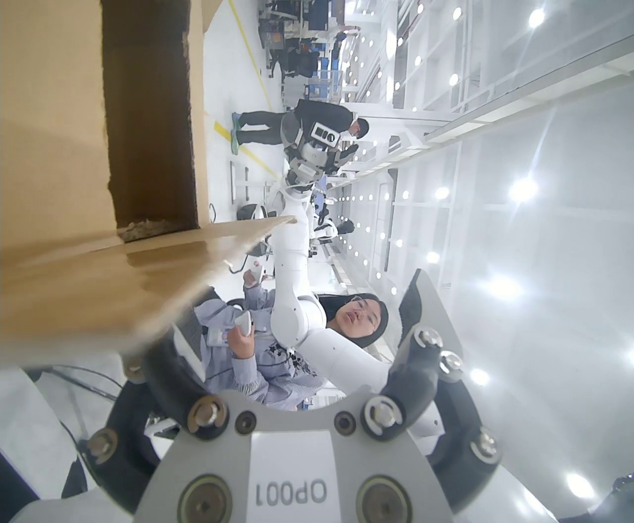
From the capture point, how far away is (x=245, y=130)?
10.925 ft

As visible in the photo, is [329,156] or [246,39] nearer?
[329,156]

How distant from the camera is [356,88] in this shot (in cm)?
734.8

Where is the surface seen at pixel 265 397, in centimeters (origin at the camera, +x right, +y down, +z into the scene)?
(-11.6, 45.6, 76.4)

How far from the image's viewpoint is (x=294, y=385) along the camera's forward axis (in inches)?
31.63

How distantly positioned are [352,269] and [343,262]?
0.398 meters

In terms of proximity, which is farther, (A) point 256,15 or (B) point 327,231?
(A) point 256,15

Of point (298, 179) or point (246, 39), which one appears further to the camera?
point (246, 39)

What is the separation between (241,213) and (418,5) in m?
7.201

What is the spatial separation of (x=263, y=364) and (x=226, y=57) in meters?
3.145

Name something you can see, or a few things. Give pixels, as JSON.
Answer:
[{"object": "brown cardboard box", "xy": [50, 124]}]

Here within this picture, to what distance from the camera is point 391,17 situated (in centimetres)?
578.1

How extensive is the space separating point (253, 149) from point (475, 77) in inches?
194.28

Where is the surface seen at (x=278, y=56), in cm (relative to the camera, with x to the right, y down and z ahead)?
(-48.7, -424.7, 481.7)

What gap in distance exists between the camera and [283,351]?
818 millimetres

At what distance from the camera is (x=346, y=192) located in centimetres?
825.3

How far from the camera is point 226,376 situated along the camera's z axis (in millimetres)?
814

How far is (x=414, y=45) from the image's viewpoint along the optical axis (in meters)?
5.966
